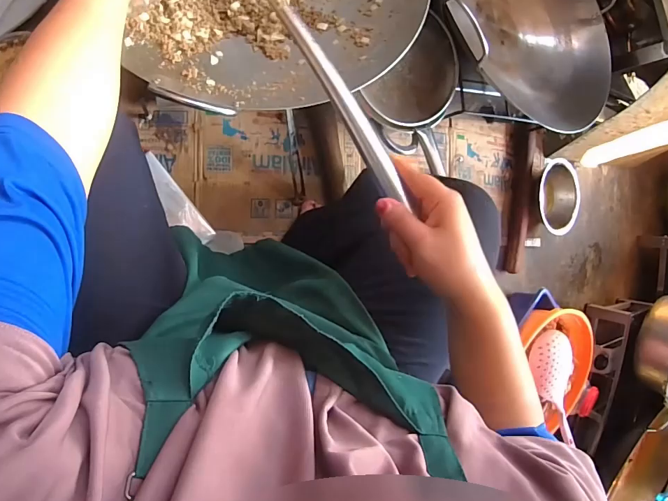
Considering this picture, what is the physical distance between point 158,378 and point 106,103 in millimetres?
218

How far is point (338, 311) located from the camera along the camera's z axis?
1.660ft

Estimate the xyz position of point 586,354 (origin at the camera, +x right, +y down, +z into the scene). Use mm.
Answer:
(731, 304, 1043)

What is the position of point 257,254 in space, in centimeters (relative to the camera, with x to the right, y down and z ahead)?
(-13.4, 0.8, 75.0)

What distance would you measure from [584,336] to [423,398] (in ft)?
3.246

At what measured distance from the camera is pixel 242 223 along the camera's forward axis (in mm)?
843

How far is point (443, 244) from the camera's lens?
1.143 feet

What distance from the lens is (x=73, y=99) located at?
26.1cm

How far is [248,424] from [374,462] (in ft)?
0.221

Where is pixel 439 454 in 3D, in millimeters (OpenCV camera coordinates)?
(70, 122, 236)

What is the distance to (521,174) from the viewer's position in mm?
1074

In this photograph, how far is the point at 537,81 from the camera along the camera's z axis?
35.69 inches

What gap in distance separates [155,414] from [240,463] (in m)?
0.050

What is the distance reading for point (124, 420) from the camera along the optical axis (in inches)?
6.86

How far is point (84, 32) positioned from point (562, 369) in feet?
3.703

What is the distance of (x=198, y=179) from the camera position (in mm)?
792

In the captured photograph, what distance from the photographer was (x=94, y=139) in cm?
28.1
